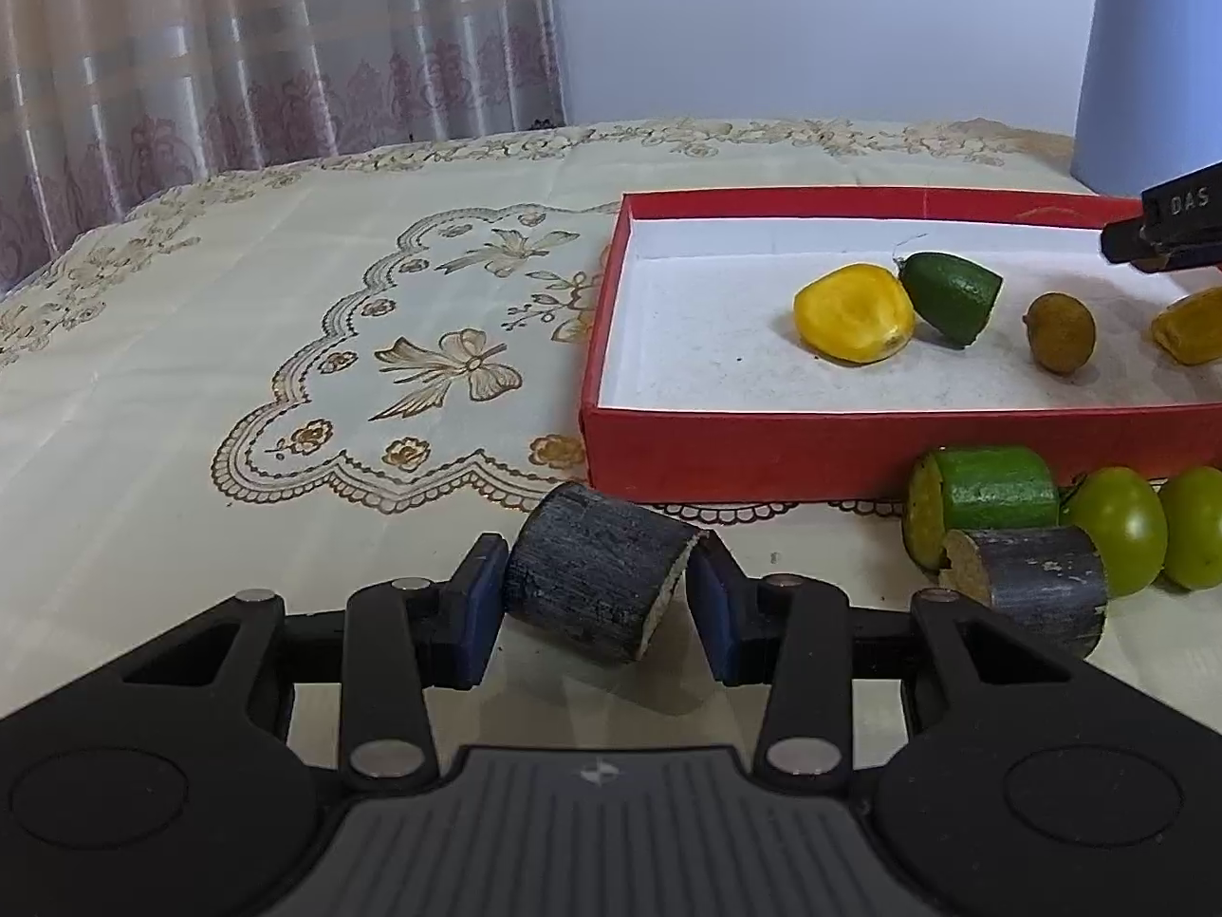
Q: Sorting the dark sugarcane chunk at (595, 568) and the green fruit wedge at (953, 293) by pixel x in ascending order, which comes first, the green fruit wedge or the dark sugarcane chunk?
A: the dark sugarcane chunk
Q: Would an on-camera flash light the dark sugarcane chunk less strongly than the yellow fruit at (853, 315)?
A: no
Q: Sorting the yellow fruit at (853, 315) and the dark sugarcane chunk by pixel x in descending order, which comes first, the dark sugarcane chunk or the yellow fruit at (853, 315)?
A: the yellow fruit
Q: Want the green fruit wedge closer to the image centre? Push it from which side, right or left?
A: right
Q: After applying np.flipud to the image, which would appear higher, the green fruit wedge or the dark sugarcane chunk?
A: the dark sugarcane chunk
